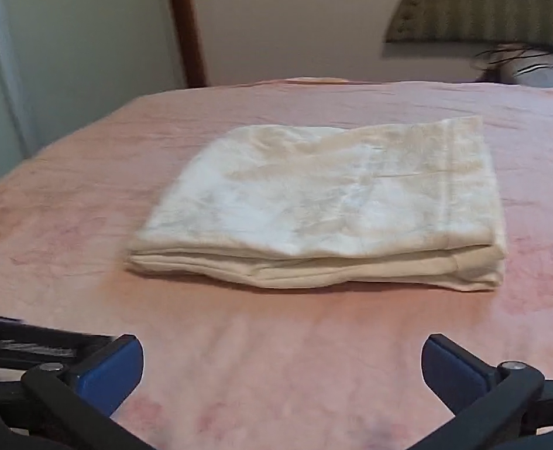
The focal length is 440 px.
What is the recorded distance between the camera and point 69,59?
109.8cm

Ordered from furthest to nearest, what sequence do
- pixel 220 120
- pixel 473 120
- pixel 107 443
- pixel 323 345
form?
pixel 220 120 > pixel 473 120 > pixel 323 345 > pixel 107 443

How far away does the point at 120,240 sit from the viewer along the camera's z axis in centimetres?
38.0

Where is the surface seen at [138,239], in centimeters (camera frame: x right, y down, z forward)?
(-10.5, 1.0, 32.2)

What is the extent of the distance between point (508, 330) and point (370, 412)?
0.099 meters

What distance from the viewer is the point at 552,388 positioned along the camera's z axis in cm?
7.8

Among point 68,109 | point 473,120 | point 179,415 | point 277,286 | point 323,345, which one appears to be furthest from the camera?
point 68,109

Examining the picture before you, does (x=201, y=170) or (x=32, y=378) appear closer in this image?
(x=32, y=378)

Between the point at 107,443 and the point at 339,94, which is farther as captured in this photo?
the point at 339,94

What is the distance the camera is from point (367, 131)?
1.372 feet

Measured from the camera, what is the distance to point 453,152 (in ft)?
1.121

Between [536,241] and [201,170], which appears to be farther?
[201,170]

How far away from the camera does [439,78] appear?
1.354 m

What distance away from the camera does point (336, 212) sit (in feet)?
1.041

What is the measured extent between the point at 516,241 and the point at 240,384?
228 mm

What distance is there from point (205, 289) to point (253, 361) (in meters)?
0.080

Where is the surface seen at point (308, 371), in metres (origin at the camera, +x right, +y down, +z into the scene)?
(0.017, 0.080, 0.230)

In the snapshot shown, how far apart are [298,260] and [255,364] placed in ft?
0.259

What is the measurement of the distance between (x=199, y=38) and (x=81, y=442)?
1.750m

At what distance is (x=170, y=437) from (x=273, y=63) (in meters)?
1.540

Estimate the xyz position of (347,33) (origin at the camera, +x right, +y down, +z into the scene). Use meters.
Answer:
(0.243, -0.663, 1.402)

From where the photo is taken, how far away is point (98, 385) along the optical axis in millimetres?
96

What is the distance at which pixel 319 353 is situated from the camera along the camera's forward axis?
0.241 meters
